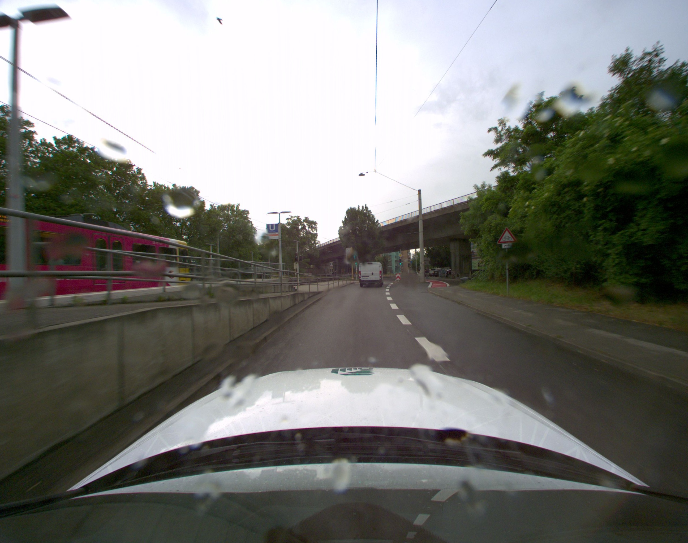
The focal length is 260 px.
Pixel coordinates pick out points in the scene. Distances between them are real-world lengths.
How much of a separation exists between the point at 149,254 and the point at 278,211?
10.2 metres

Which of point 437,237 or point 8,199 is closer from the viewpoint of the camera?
point 8,199

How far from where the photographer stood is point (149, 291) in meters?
6.58

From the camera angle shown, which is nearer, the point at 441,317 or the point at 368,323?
the point at 368,323

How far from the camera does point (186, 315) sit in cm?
371

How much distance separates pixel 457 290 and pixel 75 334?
16.6 meters

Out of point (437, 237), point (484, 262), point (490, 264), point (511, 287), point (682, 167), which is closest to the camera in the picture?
point (682, 167)

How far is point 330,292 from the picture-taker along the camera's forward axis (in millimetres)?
16825

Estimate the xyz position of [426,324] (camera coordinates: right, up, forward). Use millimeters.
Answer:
(2235, -1531, 7372)

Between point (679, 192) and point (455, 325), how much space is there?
5429 mm

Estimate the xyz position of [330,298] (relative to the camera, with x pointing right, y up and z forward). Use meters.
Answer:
(-1.02, -1.54, 14.26)

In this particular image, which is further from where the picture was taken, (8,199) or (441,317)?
(441,317)

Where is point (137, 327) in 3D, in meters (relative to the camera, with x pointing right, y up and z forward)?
(-2.31, -0.62, 2.81)

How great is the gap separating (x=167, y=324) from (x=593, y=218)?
10538mm

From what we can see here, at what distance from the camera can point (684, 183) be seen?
537 centimetres

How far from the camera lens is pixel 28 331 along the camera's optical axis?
1.88m

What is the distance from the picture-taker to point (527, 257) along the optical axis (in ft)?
42.5

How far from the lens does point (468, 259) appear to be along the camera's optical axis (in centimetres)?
4266

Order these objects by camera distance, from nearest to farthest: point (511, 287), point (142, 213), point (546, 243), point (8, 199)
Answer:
point (8, 199) < point (546, 243) < point (511, 287) < point (142, 213)

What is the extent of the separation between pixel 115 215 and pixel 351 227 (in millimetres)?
28640

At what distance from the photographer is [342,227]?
41120 millimetres

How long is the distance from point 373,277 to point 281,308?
14.5 metres

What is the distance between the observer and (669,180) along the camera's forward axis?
5657 mm
